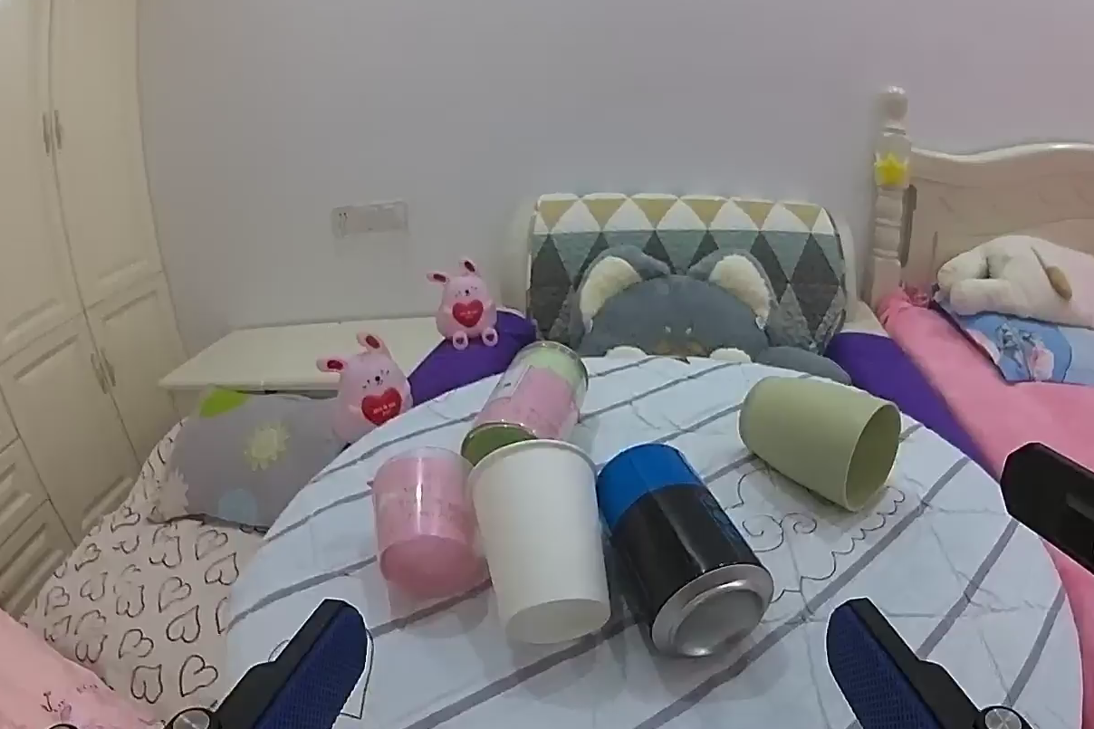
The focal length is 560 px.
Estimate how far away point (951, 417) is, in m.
0.760
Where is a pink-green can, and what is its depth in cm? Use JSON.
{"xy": [537, 400], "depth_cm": 38.2}
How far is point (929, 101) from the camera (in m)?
0.945
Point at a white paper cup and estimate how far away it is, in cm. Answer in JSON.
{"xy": [532, 490], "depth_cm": 28.2}
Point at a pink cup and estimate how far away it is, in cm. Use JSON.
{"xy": [426, 523], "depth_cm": 28.9}
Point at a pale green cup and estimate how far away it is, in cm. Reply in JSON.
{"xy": [823, 433], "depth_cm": 34.2}
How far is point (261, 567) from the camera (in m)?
0.322
